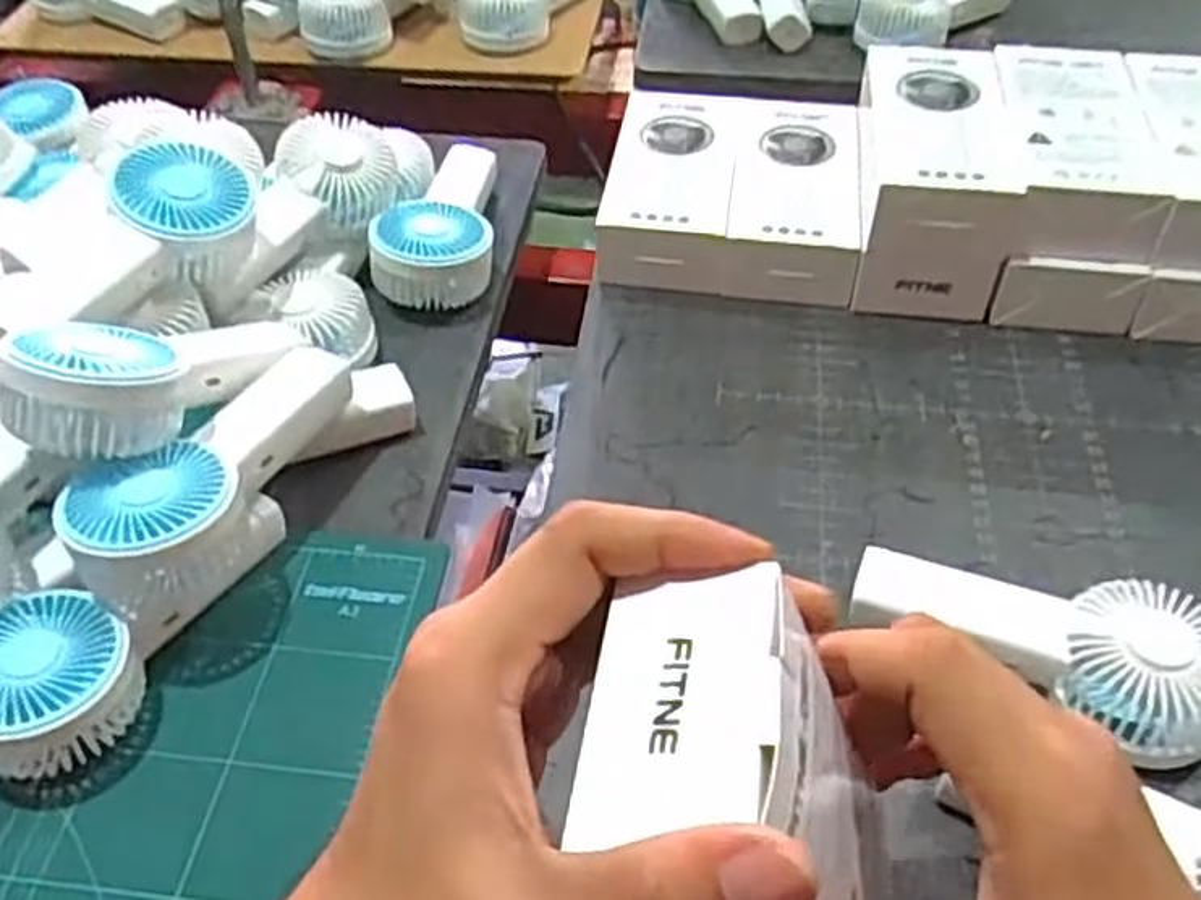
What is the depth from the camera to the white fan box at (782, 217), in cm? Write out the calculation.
Edge pixels: (790, 102), (790, 303)
Real size parallel to the image plane ≈ 11.5 cm
Apparent size = 303 - 102 = 201 px
Focal length ≈ 1040 px
Distance = focal length * real size / apparent size = 1040 * 11.5 / 201 = 59.5 cm
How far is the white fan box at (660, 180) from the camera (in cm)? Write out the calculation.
Edge pixels: (675, 93), (650, 287)
Real size parallel to the image plane ≈ 11.4 cm
Apparent size = sqrt((675 - 650)^2 + (287 - 93)^2) = 196 px
Distance = focal length * real size / apparent size = 1040 * 11.4 / 196 = 60.5 cm
